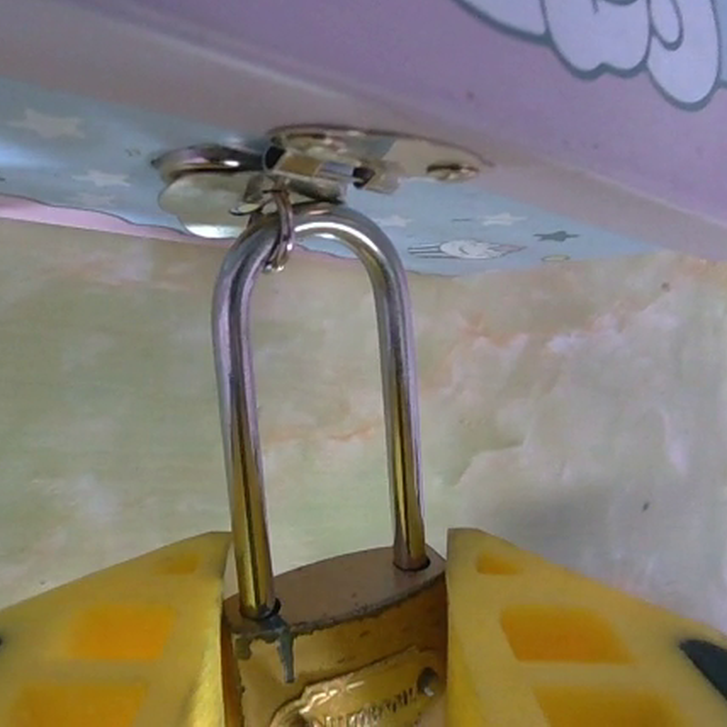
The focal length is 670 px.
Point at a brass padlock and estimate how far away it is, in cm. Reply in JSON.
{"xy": [335, 641], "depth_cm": 7.4}
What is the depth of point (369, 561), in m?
0.087
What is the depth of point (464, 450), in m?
0.161
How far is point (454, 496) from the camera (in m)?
0.158
